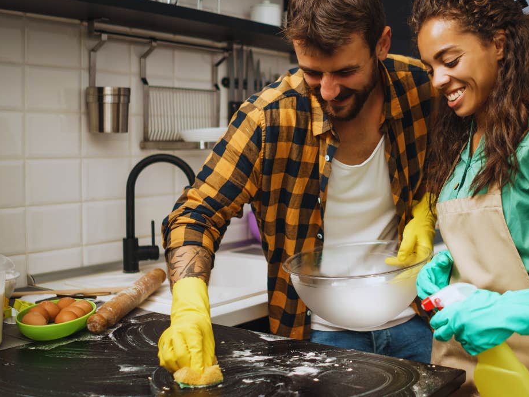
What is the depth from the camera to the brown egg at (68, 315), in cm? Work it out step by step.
Edge pixels: (54, 322), (79, 316)
Actual span parallel to the image plane: about 5.3 cm
Span in pixels = sqrt((79 - 54)^2 + (322 - 316)^2) = 26 px
Focal length: about 620 px
Distance from the camera = focal length * actual span / span in pixels = 620 * 5.3 / 26 = 126.4 cm
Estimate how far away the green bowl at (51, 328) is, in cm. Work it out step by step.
Edge pixels: (15, 321), (96, 310)
Actual span parallel to the image plane: about 16.4 cm
Span in pixels = sqrt((96 - 15)^2 + (321 - 310)^2) = 82 px
Distance from the camera = focal length * actual span / span in pixels = 620 * 16.4 / 82 = 124.0 cm
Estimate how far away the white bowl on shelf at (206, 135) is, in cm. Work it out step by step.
Edge pixels: (180, 132), (226, 130)
Actual span parallel to the image plane: about 15.7 cm
Span in pixels = sqrt((226 - 180)^2 + (132 - 130)^2) = 46 px
Distance from the camera = focal length * actual span / span in pixels = 620 * 15.7 / 46 = 211.6 cm
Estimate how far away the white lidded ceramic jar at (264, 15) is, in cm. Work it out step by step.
Edge pixels: (249, 13), (283, 13)
Actual span parallel to the image plane: about 12.2 cm
Span in pixels = 283 - 249 = 34 px
Distance from the camera = focal length * actual span / span in pixels = 620 * 12.2 / 34 = 222.5 cm
